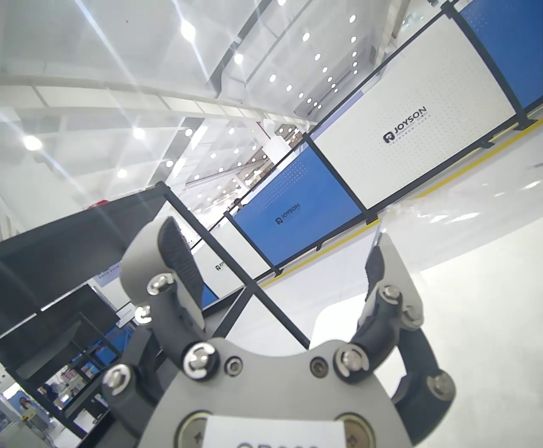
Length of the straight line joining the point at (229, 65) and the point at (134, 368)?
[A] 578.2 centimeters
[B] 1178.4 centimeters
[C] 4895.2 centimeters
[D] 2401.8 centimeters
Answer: A
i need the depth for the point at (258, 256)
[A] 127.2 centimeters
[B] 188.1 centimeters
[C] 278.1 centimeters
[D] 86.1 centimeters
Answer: C
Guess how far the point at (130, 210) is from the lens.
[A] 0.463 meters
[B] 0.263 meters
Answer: A
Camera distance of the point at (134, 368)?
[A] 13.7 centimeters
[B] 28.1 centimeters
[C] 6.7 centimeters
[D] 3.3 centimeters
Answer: C
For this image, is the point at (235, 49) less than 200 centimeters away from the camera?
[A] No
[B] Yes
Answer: A
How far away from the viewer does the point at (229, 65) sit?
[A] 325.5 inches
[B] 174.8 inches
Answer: B
